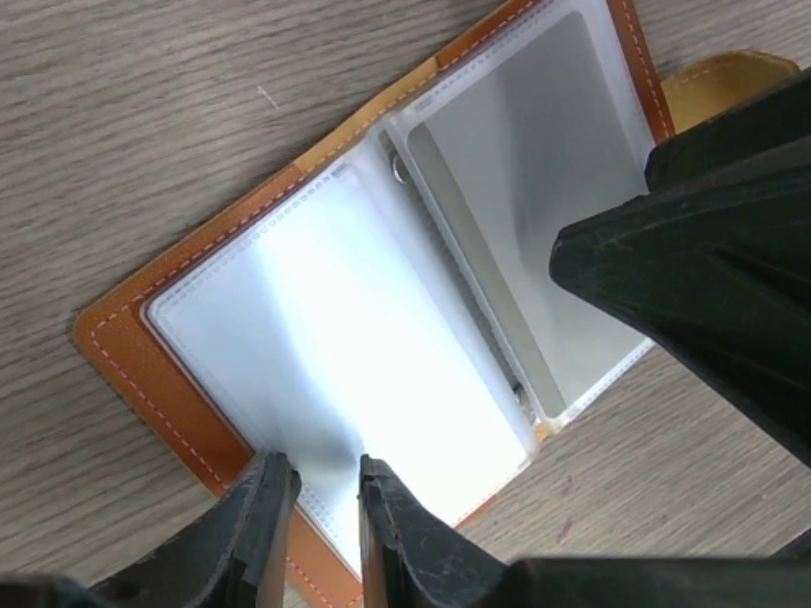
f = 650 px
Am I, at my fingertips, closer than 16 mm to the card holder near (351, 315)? no
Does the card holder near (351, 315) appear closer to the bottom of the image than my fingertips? no
